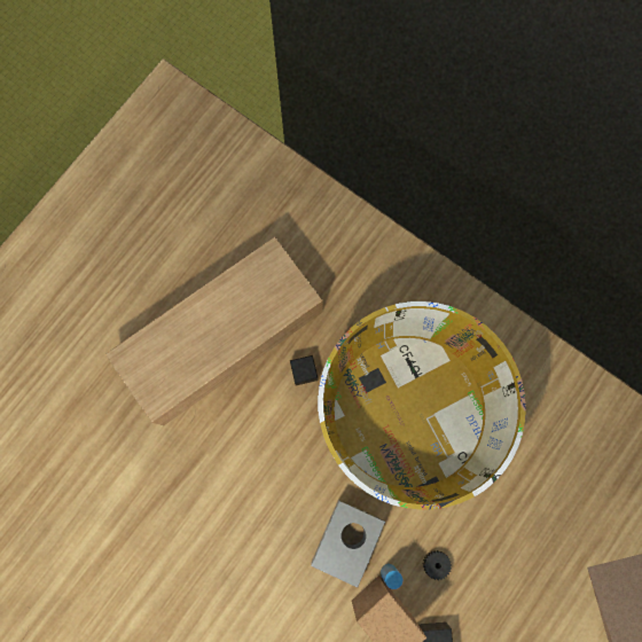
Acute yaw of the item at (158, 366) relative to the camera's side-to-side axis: 36°
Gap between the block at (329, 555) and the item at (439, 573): 5.4 cm
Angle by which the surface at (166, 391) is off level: 0°
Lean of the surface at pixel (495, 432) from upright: 9°
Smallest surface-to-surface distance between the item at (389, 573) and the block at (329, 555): 1.8 cm
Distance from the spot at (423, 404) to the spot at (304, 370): 13.0 cm
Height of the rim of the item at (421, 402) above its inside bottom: 10.0 cm
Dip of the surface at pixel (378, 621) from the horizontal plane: 0°
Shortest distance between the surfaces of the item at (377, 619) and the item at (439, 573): 3.7 cm
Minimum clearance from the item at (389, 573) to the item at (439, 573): 2.7 cm
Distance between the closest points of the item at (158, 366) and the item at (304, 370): 2.5 cm
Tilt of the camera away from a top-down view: 11°
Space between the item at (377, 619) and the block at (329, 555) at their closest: 1.0 cm
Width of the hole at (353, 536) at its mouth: 2.4 cm
